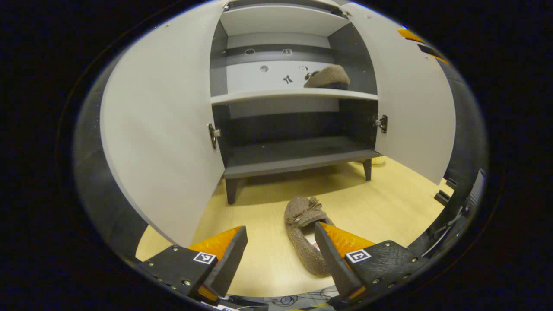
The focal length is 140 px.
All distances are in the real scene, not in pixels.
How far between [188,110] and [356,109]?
58.5 cm

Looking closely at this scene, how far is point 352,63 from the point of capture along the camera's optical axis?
368 mm

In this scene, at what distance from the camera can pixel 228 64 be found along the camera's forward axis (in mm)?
451

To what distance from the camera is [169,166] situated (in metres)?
0.16

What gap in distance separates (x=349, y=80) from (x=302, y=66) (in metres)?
0.23

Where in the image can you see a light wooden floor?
[259,207]

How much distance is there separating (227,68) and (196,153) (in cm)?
48.2

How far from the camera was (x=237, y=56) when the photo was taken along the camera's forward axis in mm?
441

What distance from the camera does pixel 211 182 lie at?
1.029 ft

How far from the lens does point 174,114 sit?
0.570ft

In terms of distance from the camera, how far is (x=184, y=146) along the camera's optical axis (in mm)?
208

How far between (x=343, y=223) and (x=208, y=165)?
40.8 centimetres

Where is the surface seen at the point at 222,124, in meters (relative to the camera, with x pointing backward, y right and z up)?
(-0.448, -0.189, 0.132)

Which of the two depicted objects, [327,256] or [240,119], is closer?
[327,256]

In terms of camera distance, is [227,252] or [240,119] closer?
[227,252]

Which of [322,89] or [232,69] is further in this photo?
[232,69]

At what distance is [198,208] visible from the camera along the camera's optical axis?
227mm

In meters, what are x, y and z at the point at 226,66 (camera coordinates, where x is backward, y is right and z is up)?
(-0.453, -0.219, 0.456)
